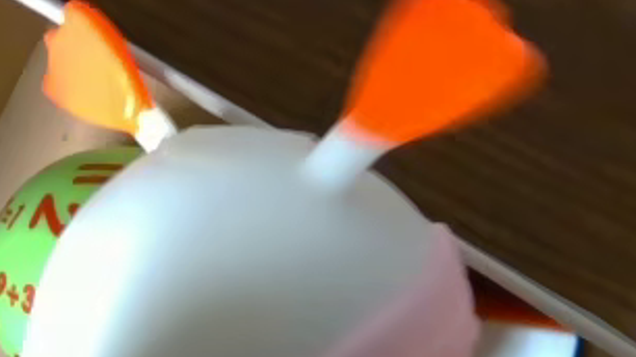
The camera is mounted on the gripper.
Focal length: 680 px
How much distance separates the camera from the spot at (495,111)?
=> 20.0 cm.
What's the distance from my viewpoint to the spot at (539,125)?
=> 19.9 cm.
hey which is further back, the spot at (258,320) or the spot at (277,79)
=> The spot at (277,79).
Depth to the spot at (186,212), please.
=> 8.7 cm.
